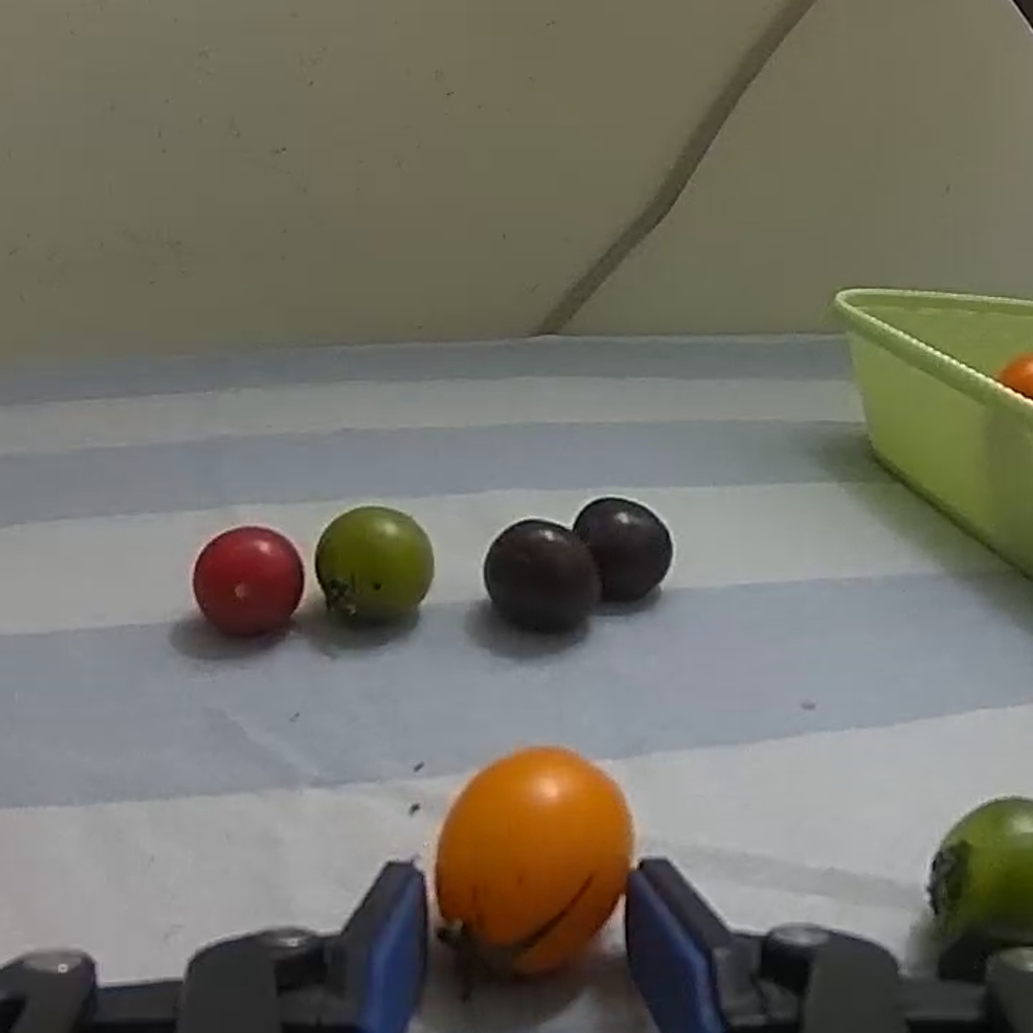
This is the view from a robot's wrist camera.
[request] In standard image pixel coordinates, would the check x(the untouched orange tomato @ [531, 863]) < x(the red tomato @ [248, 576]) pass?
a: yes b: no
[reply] b
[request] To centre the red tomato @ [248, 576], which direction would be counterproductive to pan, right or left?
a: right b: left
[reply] a
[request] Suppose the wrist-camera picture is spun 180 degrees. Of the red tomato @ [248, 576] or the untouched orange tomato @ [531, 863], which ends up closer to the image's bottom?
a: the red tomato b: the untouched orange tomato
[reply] a
